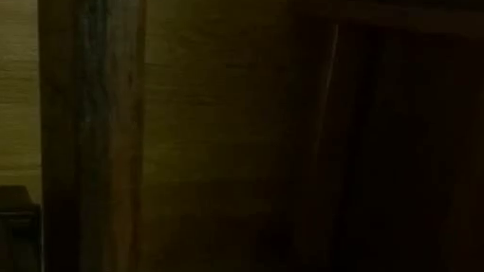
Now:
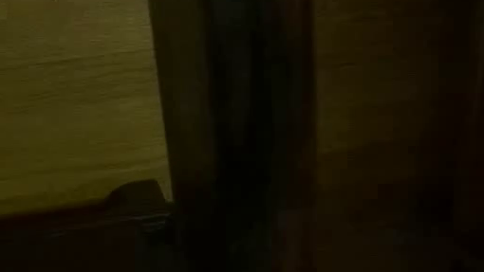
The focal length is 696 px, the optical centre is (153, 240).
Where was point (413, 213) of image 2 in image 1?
[259, 247]
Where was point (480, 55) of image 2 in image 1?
[322, 107]
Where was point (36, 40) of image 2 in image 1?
out of view
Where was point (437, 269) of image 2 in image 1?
out of view
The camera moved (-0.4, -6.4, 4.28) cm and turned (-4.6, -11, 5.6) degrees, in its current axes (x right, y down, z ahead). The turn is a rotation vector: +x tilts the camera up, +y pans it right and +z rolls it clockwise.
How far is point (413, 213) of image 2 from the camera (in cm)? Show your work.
In image 1: (259, 247)
Lens distortion: small
With the camera's turn undone = (259, 247) rotated by (4.6, 11, -5.6) degrees = (399, 172)
Parallax in y = 172 - 213 = -41 px
Pixels from centre = 172 - 240 = -68 px
Depth = (focal length * move down - pixels from centre * move ahead) / parallax = (696 * (-6.4) - (-68) * 4.28) / (-41) = (-4454.4 - (-291.04)) / (-41) = -4163.36 / (-41) = 101.5 cm
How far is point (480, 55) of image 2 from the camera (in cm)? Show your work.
In image 1: (322, 107)
Lens distortion: small
With the camera's turn undone = (322, 107) rotated by (4.6, 11, -5.6) degrees = (459, 12)
Parallax in y = 12 - 55 = -43 px
Pixels from centre = 12 - 240 = -228 px
Depth = (focal length * move down - pixels from centre * move ahead) / parallax = (696 * (-6.4) - (-228) * 4.28) / (-43) = (-4454.4 - (-975.84)) / (-43) = -3478.56 / (-43) = 80.9 cm
